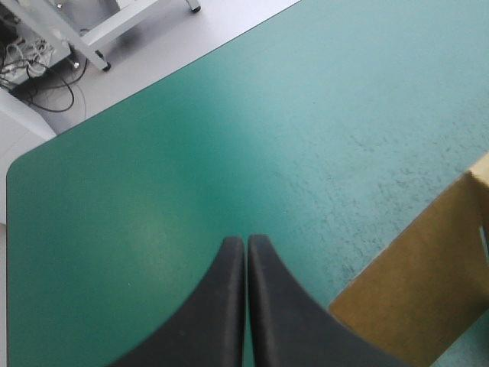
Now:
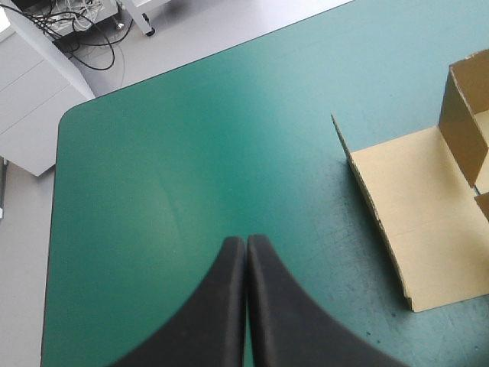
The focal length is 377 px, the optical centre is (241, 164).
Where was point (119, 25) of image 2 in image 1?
[75, 65]
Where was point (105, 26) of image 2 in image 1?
[61, 68]
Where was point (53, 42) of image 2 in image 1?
[10, 92]
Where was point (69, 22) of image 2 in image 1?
[24, 70]
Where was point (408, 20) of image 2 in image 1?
[322, 25]
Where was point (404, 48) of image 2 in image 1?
[321, 53]
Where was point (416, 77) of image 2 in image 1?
[335, 78]
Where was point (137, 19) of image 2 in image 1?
[91, 57]
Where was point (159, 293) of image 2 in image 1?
[117, 329]
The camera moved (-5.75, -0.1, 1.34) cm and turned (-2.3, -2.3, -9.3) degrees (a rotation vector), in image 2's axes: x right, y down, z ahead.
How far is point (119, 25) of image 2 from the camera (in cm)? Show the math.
Match in image 1: (75, 65)
Lens distortion: small
With the camera's turn undone = (75, 65) rotated by (2.3, 2.3, 9.3) degrees = (110, 26)
Disparity in x = 110 - 119 = -9 px, too small to triangulate
Depth ~ 212.8 cm
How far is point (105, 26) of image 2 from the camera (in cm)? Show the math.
Match in image 1: (61, 68)
Lens distortion: small
With the camera's turn undone = (61, 68) rotated by (2.3, 2.3, 9.3) degrees = (96, 27)
Disparity in x = 96 - 105 = -9 px, too small to triangulate
Depth ~ 216.1 cm
